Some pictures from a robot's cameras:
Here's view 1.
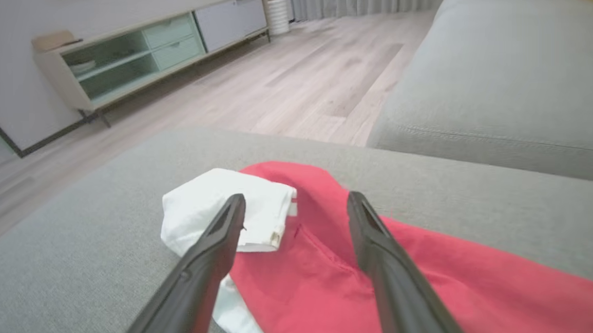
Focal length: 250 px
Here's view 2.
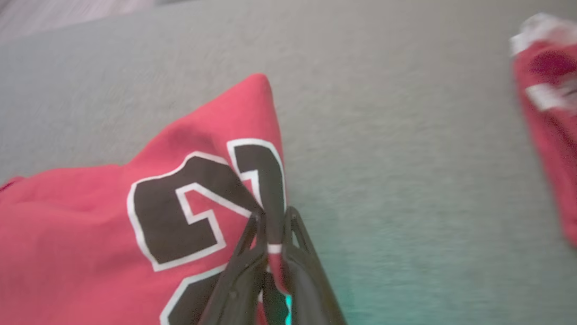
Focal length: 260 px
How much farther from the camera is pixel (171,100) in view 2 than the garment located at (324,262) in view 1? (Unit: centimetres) 3.9
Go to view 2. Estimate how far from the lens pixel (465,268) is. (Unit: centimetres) 13.1
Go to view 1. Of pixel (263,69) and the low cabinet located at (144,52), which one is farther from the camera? pixel (263,69)
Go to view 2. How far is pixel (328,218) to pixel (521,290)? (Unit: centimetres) 10.0
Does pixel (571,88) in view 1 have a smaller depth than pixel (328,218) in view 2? no
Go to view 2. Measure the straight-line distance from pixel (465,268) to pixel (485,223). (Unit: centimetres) 2.9
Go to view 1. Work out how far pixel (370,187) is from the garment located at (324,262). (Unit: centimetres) 12.0
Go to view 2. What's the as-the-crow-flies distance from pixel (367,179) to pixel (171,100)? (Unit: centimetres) 16.5
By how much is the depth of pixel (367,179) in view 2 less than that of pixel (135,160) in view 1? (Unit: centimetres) 27.7
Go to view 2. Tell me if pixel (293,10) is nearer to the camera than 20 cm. no
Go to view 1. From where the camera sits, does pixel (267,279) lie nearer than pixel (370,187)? yes
